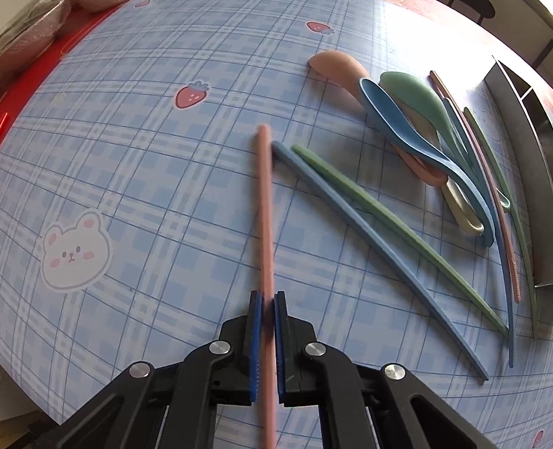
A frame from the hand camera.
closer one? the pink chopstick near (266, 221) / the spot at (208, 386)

the spot at (208, 386)

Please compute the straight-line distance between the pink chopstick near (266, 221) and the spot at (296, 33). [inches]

Looks like 7.7 inches.

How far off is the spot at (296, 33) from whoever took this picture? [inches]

About 8.0 inches from the camera.

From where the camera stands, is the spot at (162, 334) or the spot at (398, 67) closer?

The spot at (162, 334) is nearer the lens.

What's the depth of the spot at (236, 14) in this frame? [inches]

The spot at (236, 14) sits about 8.4 inches away.

